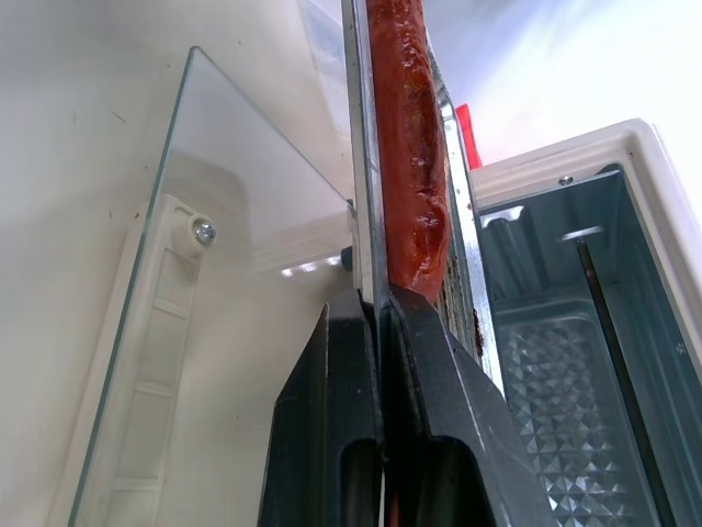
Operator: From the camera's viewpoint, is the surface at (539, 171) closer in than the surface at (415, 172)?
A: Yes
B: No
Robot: B
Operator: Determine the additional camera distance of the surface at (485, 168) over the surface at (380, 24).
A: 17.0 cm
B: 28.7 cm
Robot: A
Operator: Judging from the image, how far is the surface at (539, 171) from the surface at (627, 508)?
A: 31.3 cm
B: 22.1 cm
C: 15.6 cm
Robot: B
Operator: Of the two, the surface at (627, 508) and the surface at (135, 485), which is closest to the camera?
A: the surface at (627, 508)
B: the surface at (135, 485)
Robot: B
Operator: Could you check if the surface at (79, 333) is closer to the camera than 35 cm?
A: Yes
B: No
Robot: A
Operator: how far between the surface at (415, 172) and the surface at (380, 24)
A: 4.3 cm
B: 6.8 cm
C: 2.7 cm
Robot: A
